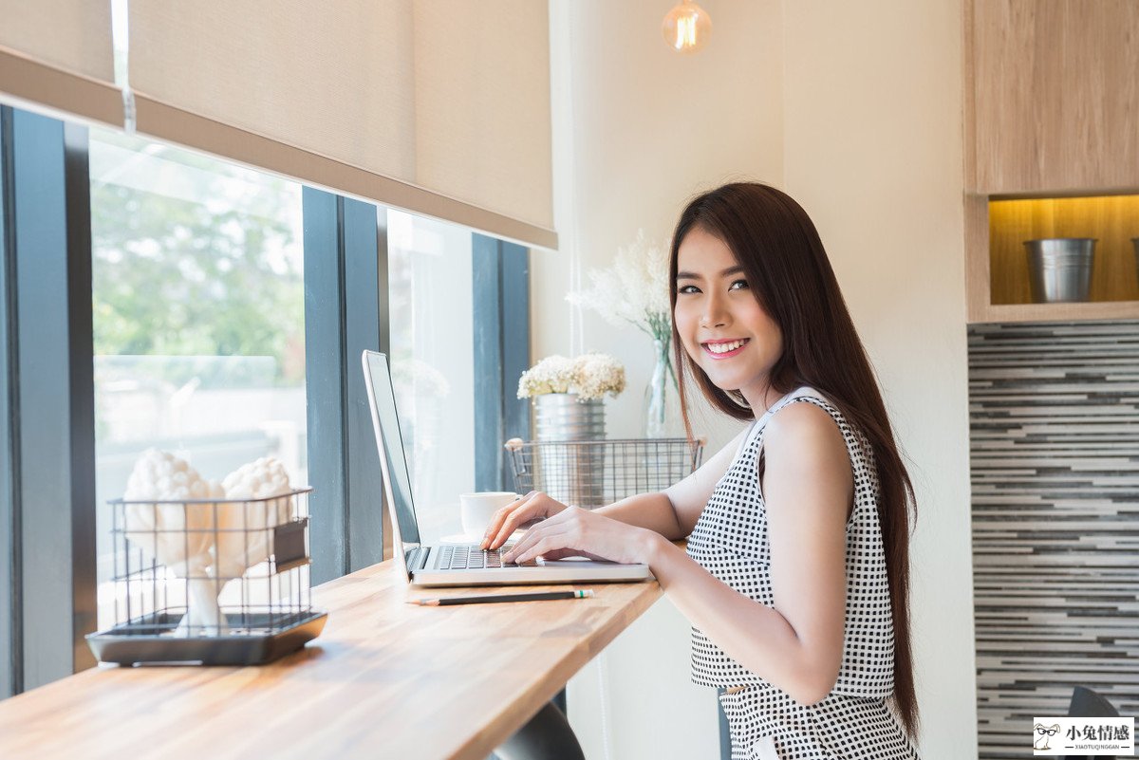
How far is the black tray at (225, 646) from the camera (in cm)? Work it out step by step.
Edge pixels: (87, 637), (319, 636)
Actual size ≈ 23.4 cm
Apparent size = √((319 − 87)² + (637 − 636)²) = 232 px
Focal length ≈ 1000 px
Depth = focal length × actual size ÷ apparent size = 1000 × 23.4 ÷ 232 = 100.9 cm
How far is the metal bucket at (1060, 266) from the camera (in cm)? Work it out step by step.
Edge pixels: (1028, 270), (1093, 270)
Actual size ≈ 15.2 cm
Apparent size = 1093 − 1028 = 65 px
Depth = focal length × actual size ÷ apparent size = 1000 × 15.2 ÷ 65 = 233.8 cm
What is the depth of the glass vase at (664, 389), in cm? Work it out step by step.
Edge pixels: (661, 340), (661, 438)
Actual size ≈ 23.7 cm
Apparent size = 438 − 340 = 98 px
Depth = focal length × actual size ÷ apparent size = 1000 × 23.7 ÷ 98 = 241.8 cm
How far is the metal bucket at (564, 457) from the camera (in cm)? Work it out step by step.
Edge pixels: (569, 393), (569, 504)
Actual size ≈ 25.0 cm
Apparent size = 504 − 393 = 111 px
Depth = focal length × actual size ÷ apparent size = 1000 × 25.0 ÷ 111 = 225.2 cm
